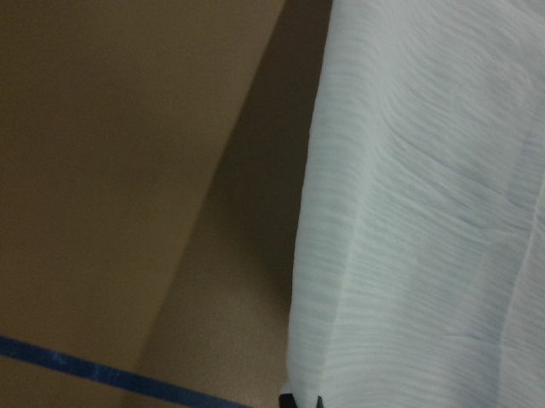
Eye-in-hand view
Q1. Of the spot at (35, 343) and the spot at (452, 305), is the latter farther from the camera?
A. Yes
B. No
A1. A.

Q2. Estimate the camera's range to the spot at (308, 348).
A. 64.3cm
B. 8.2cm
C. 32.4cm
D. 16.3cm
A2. D.

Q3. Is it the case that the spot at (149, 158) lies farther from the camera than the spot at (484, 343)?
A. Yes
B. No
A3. B.

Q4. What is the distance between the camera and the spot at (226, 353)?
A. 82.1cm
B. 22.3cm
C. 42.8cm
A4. B.

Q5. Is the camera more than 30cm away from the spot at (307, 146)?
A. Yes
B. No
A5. B.

